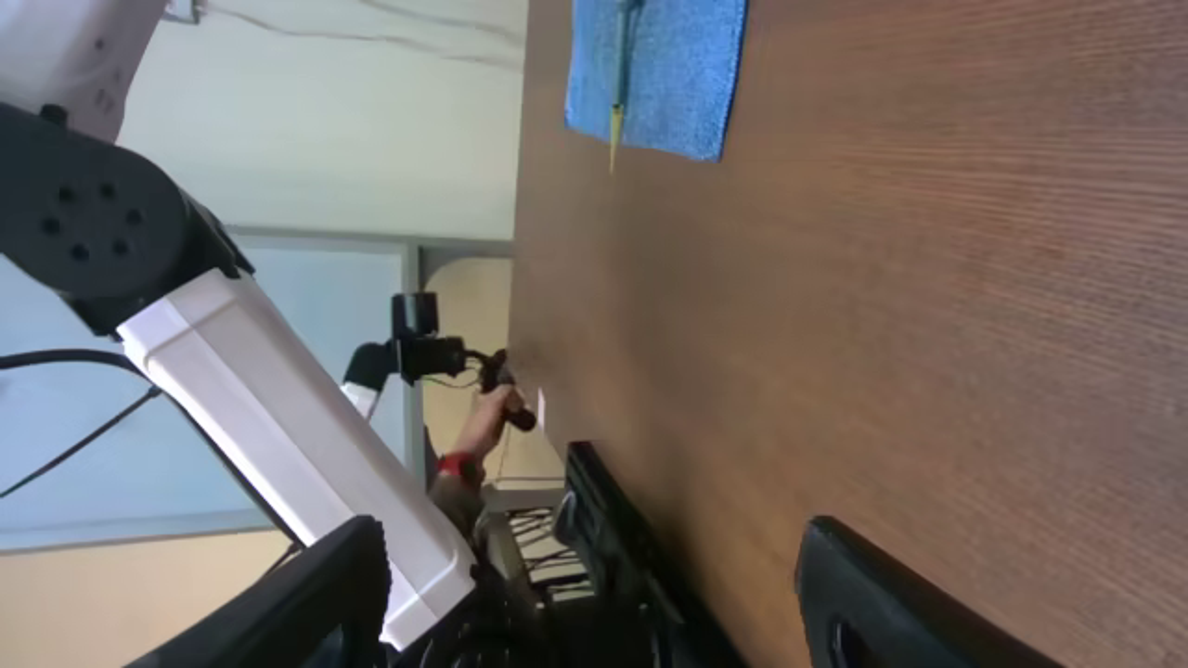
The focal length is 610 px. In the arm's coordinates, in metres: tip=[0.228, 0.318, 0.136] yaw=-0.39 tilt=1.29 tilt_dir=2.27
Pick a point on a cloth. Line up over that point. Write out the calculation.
Cloth: at (669, 77)
Spot straight below the gripper: (1186, 474)
Gap right in the image ≈ -0.277 m
Gap up in the image ≈ 0.194 m
Image right, in the arm's axes = (cos(yaw), sin(yaw)) = (cos(-0.39), sin(-0.39)) = (0.925, -0.380)
Image up, in the arm's axes = (-sin(yaw), cos(yaw)) = (0.380, 0.925)
Move = gap right × image right + gap up × image up = -0.277 × (0.925, -0.380) + 0.194 × (0.380, 0.925) = (-0.183, 0.285) m
Target = tip + move = (0.228, 0.318) + (-0.183, 0.285) = (0.045, 0.603) m
Distance to move = √((-0.183)² + 0.285²) = 0.339 m
Lined up before moving (within 0.02 m)? 0.339 ≥ 0.02, so no
